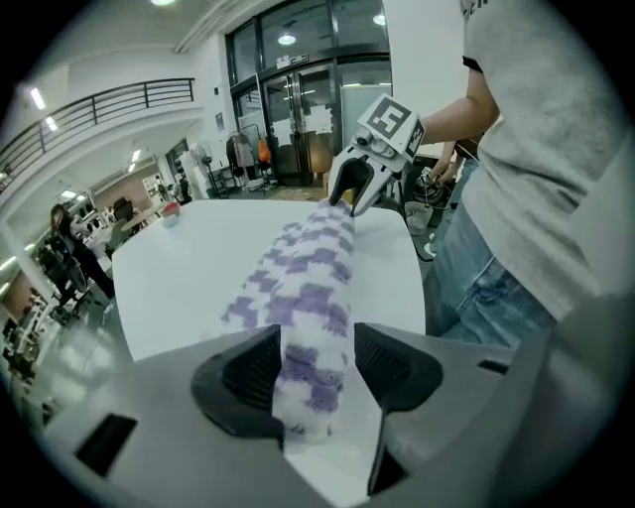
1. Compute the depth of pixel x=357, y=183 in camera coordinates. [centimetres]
Pixel x=357, y=183 has a depth from the camera of 28.1 cm.
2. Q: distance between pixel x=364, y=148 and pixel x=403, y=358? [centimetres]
The straight-line distance between pixel x=364, y=148 and pixel x=403, y=358 is 27.6 cm.
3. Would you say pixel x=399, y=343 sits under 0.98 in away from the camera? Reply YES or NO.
NO
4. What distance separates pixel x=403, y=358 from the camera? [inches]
Measured from the camera, pixel x=403, y=358 is 2.0 in away.
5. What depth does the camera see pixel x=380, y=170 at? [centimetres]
Pixel x=380, y=170 is at a depth of 21.4 cm.
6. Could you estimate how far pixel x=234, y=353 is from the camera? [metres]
The z-distance from the camera to pixel x=234, y=353 is 0.050 m.
